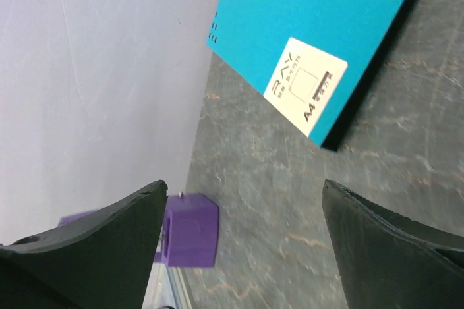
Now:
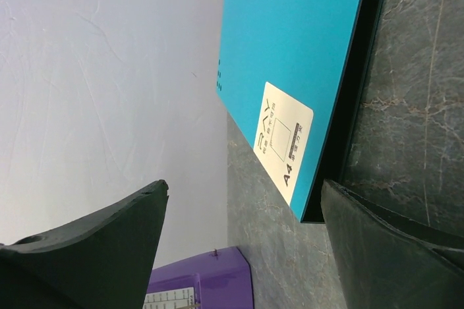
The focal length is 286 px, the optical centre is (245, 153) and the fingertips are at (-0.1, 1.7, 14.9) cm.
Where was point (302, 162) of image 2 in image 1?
[328, 102]
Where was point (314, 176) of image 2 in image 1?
[338, 114]
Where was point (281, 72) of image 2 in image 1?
[313, 31]
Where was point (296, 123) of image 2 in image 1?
[325, 72]
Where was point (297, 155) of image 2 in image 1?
[323, 97]
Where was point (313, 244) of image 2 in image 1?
[310, 173]
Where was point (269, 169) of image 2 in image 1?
[284, 109]
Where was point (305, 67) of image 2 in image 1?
[344, 29]
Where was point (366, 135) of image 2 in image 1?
[385, 86]
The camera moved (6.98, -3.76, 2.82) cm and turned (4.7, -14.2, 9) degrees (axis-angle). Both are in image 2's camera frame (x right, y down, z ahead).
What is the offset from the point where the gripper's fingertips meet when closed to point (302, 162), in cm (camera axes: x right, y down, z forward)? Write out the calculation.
In image 1: (328, 102)
Lens distortion: small
Corrected for the turn = (328, 102) rotated by (-4.7, 14.2, -9) degrees = (402, 102)
Shift in x = 402 − 302 = 100 px
Pixels from centre = 402 − 245 = 157 px
Depth = (focal length × move right − pixels from centre × move ahead) ÷ shift = (286 × 6.98 − 157 × 2.82) ÷ 100 = (1996.28 − 442.74) ÷ 100 = 1553.54 ÷ 100 = 15.5 cm
Right of the camera = (x − centre x) × depth ÷ focal length = (302 − 245) × 15.5 ÷ 286 = 3.1 cm
Down from the camera = (y − centre y) × depth ÷ focal length = (162 − 153) × 15.5 ÷ 286 = 0.5 cm
Offset = (right, down, depth) − fingertips = (3.1, 0.5, 15.5) − (-0.1, 1.7, 14.9) = (3.2, -1.2, 0.6) cm
Would closing now pinch that exact spot? maybe
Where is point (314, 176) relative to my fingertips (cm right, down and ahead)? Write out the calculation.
In image 1: (338, 114)
Lens distortion: small
Corrected for the turn = (338, 114) rotated by (-4.7, 14.2, -9) degrees = (417, 113)
Shift in x = 417 − 314 = 103 px
Pixels from centre = 417 − 245 = 172 px
Depth = (focal length × move right − pixels from centre × move ahead) ÷ shift = (286 × 6.98 − 172 × 2.82) ÷ 103 = (1996.28 − 485.04) ÷ 103 = 1511.24 ÷ 103 = 14.7 cm
Right of the camera = (x − centre x) × depth ÷ focal length = (314 − 245) × 14.7 ÷ 286 = 3.5 cm
Down from the camera = (y − centre y) × depth ÷ focal length = (176 − 153) × 14.7 ÷ 286 = 1.2 cm
Offset = (right, down, depth) − fingertips = (3.5, 1.2, 14.7) − (-0.1, 1.7, 14.9) = (3.6, -0.5, -0.2) cm
Would closing now pinch that exact spot? maybe
